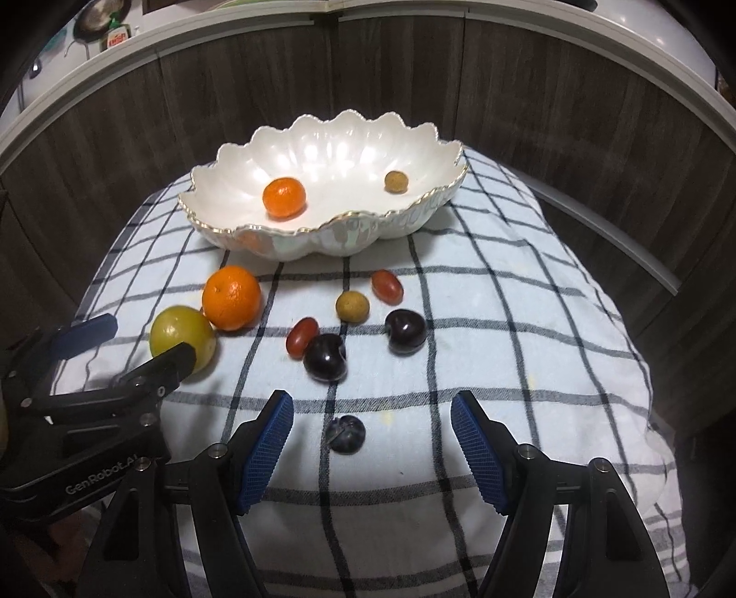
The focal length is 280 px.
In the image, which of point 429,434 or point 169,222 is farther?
point 169,222

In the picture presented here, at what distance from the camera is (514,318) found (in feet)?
0.636

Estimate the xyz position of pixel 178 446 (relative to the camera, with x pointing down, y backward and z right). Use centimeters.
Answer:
(8.5, -13.8, -12.6)

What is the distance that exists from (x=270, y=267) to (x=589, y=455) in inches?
11.18

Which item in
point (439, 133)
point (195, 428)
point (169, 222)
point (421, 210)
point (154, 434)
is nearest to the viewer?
point (154, 434)

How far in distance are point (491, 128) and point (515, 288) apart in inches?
17.30

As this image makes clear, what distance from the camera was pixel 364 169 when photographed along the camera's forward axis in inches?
12.93

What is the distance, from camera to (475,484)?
0.128 m

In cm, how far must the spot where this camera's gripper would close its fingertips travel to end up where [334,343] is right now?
4.7

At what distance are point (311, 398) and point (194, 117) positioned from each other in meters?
0.629

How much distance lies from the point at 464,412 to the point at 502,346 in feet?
0.323

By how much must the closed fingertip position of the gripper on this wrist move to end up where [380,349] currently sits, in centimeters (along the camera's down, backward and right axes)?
(-1.5, -5.5, 0.4)

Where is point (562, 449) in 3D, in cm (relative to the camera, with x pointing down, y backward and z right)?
(8.2, -13.2, 11.8)

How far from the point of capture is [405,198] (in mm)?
281

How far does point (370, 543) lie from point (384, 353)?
0.117m

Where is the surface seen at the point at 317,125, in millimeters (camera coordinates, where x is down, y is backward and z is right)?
(-267, -325, -77)

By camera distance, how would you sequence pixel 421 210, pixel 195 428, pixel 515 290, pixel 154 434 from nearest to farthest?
pixel 154 434
pixel 195 428
pixel 421 210
pixel 515 290

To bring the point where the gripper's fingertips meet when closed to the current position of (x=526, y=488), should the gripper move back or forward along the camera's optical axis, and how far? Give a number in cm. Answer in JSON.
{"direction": "back", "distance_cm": 7.2}

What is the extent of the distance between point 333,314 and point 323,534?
0.146 m

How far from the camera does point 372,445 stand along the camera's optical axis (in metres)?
0.146

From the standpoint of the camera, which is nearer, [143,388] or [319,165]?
[143,388]

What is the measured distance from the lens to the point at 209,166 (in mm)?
254

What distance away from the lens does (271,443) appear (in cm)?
8.9

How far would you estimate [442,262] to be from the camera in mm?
233

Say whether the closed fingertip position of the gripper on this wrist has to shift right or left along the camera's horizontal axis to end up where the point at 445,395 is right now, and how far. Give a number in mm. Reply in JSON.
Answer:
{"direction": "right", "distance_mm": 43}

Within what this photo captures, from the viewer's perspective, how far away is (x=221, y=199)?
263 millimetres

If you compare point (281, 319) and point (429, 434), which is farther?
point (281, 319)
